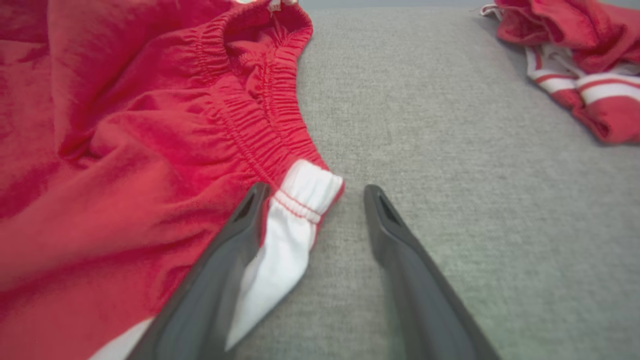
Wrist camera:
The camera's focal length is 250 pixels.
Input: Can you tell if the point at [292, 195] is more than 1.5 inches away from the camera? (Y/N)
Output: Y
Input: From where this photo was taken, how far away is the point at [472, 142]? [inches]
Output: approximately 4.5 inches
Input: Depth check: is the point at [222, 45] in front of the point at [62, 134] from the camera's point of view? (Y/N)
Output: N
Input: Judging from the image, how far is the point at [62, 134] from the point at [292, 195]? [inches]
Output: approximately 4.1 inches
